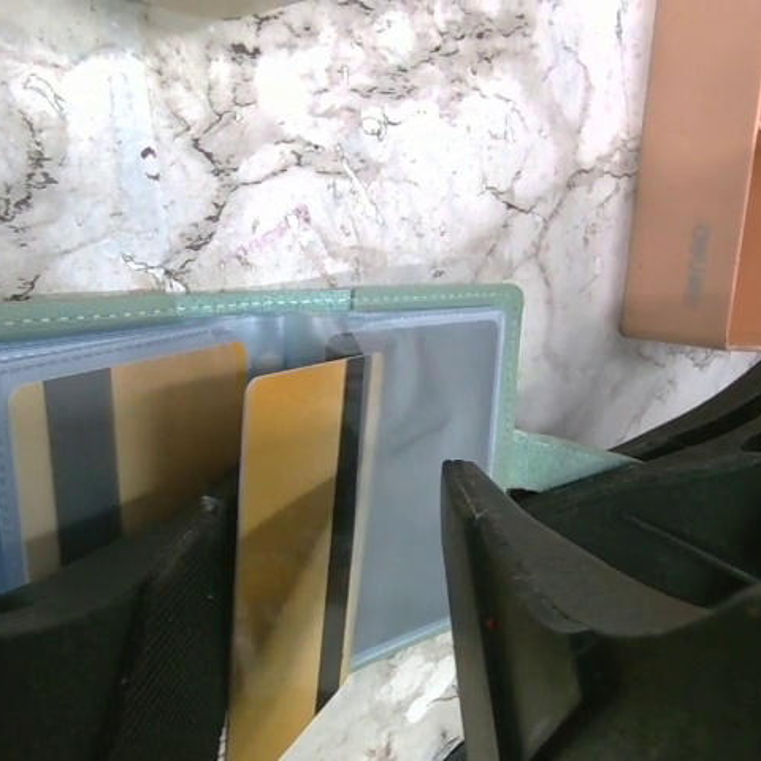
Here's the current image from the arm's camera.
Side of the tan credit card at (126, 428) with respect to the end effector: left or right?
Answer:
Left.
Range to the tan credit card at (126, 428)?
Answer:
123 millimeters.
